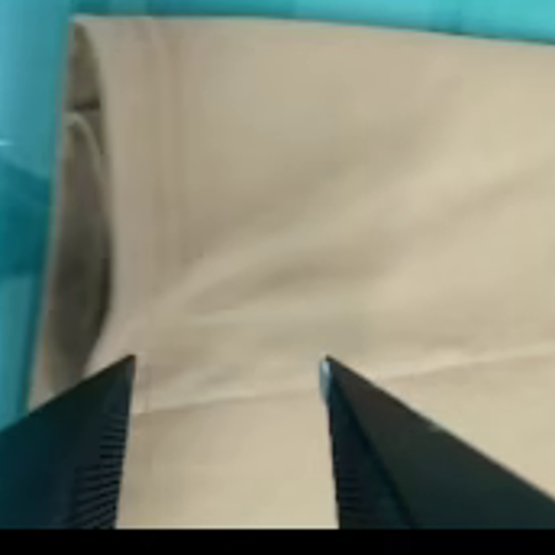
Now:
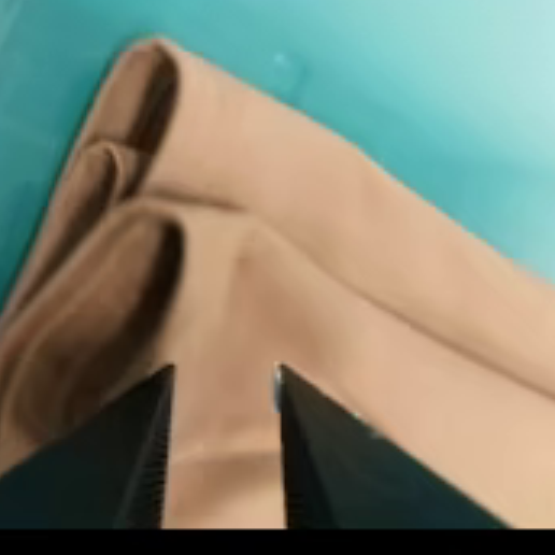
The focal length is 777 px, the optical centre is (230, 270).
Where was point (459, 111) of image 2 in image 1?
out of view
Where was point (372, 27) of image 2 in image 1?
out of view
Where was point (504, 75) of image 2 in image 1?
out of view
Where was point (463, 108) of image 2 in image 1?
out of view
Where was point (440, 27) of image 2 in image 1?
out of view
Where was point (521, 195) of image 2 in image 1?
out of view
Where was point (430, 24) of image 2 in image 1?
out of view
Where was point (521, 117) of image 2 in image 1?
out of view
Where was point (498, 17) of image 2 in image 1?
out of view
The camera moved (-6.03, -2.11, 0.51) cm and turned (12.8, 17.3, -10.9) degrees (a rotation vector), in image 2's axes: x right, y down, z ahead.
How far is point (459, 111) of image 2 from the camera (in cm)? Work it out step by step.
In image 1: out of view, so can't triangulate
Estimated depth ≈ 28.0 cm
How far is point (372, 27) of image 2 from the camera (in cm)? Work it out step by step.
In image 1: out of view, so can't triangulate
Estimated depth ≈ 25.3 cm
